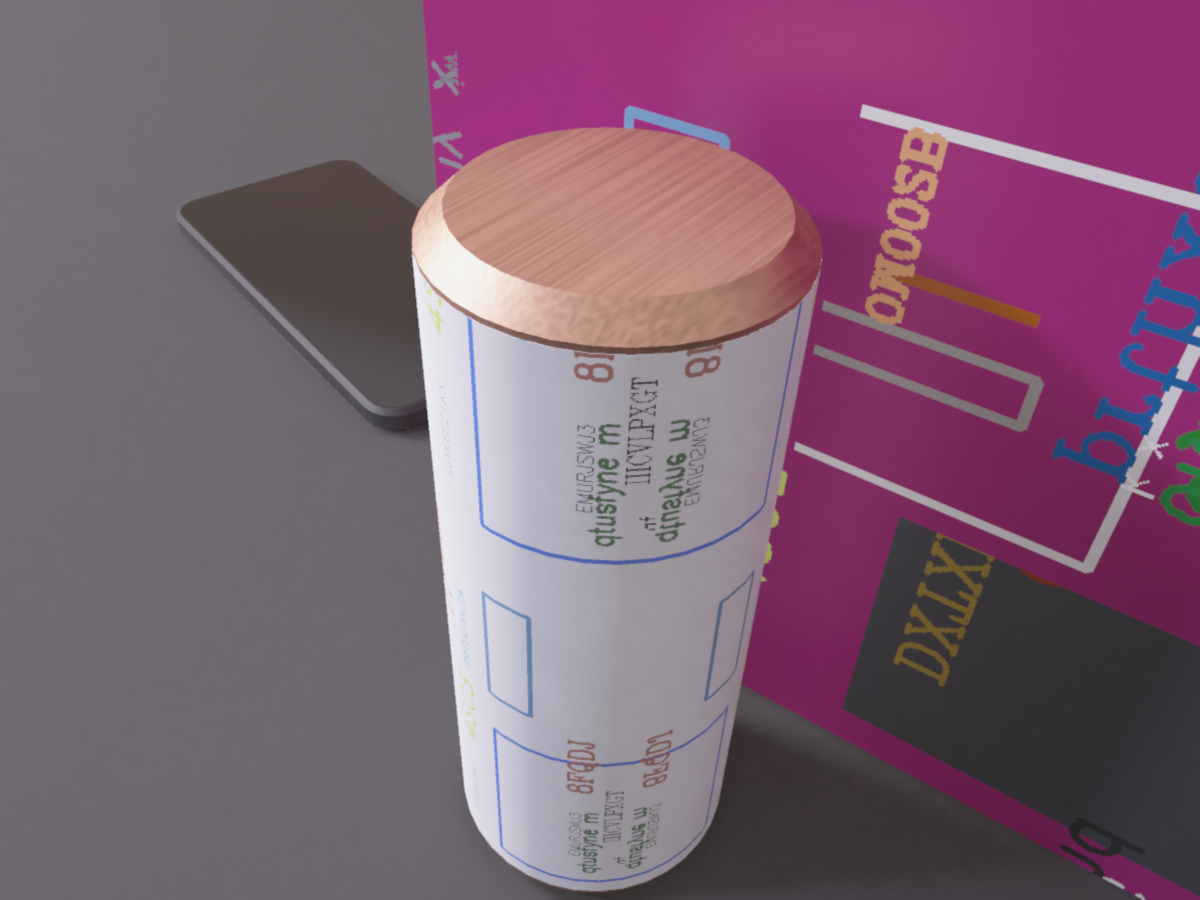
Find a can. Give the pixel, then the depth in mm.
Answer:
(606, 477), 130 mm

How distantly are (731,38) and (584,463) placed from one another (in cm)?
7.2

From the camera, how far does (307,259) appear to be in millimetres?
362

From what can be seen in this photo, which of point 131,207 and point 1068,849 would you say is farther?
point 131,207

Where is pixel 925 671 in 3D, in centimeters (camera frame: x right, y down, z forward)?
(6.3, 4.3, 20.5)

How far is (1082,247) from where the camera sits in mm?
144

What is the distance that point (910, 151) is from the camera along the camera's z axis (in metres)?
0.15

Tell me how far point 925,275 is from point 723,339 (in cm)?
5.5

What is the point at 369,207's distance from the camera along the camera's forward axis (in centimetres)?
39.1

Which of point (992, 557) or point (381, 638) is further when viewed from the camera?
point (381, 638)

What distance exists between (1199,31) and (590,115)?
0.09m

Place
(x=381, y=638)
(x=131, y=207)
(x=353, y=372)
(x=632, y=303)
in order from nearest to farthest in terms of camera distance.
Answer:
(x=632, y=303)
(x=381, y=638)
(x=353, y=372)
(x=131, y=207)

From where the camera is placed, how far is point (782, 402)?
0.14 metres

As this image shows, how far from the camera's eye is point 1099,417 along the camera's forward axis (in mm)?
156

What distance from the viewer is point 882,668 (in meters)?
0.21

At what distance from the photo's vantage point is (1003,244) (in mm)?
150

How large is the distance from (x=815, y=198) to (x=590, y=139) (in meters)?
0.04

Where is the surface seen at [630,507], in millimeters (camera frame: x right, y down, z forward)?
(4, 7, 133)
